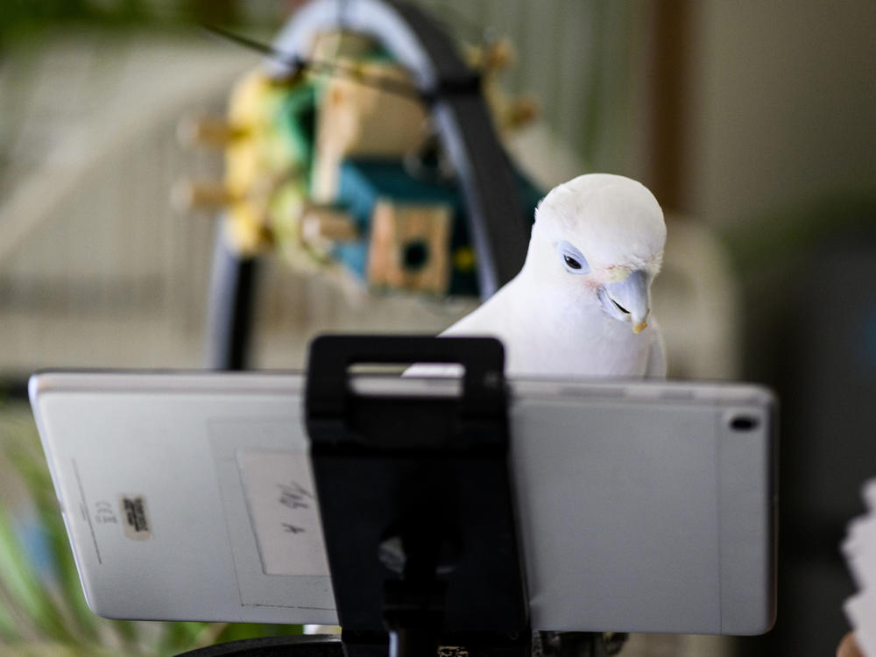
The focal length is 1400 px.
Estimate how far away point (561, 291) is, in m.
0.509
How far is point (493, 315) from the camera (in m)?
0.539
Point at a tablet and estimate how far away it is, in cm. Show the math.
Location: (576, 487)
Opposite edges: (56, 487), (771, 513)
Size in the image = √((771 − 56)² + (513 − 487)²) = 715 px
True size ≈ 23.3 cm
Depth = focal length × true size ÷ size in the image = 1400 × 23.3 ÷ 715 = 45.6 cm
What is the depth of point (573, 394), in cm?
42.8
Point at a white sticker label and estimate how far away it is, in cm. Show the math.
Location: (284, 512)
Opposite edges: (265, 451), (302, 575)
Size in the image = √((302 − 265)² + (575 − 451)²) = 129 px
True size ≈ 4.3 cm
Depth = focal length × true size ÷ size in the image = 1400 × 4.3 ÷ 129 = 46.7 cm
